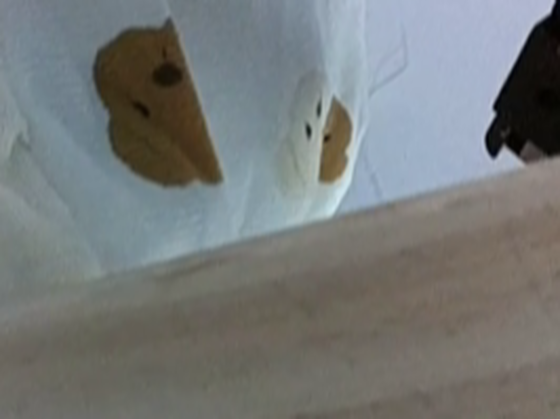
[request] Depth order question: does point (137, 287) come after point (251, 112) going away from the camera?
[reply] no
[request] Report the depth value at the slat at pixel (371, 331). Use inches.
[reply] about 2.5 inches
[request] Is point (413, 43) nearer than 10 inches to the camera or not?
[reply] no
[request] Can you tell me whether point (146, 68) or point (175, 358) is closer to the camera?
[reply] point (175, 358)
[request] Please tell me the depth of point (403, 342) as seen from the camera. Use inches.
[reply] about 2.5 inches
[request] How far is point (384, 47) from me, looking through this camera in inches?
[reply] about 30.2 inches
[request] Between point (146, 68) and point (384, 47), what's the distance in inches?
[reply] about 26.7 inches
